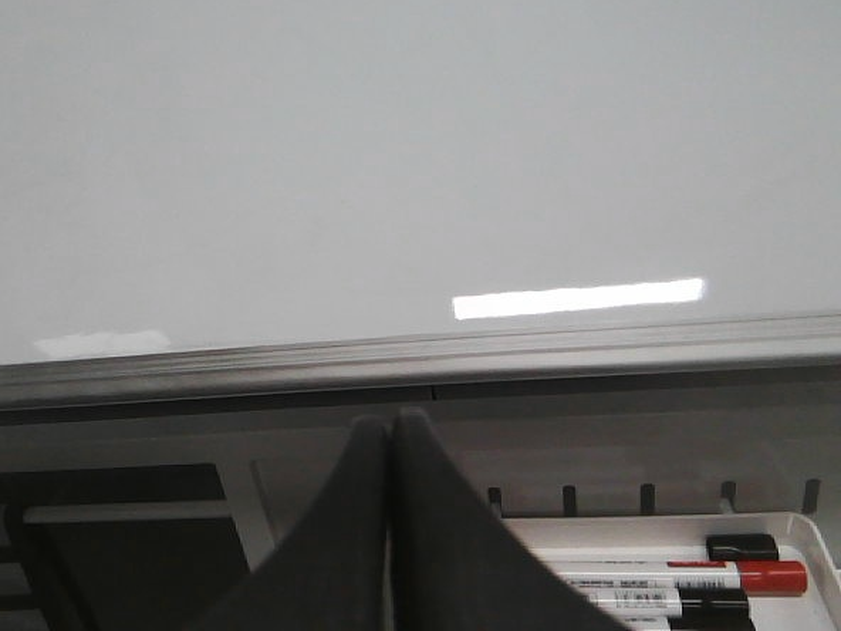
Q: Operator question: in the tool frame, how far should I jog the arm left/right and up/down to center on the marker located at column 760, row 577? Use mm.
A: The alignment correction needed for the marker located at column 760, row 577 in the gripper's frame is 182 millimeters right and 188 millimeters down.
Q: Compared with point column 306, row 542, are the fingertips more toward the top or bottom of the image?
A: The fingertips are closer to the top edge than point column 306, row 542.
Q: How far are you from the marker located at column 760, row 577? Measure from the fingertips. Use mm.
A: The distance separating the marker located at column 760, row 577 from the fingertips is 311 millimeters.
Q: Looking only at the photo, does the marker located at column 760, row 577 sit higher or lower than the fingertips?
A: In the photo, the marker located at column 760, row 577 appears lower than the fingertips.
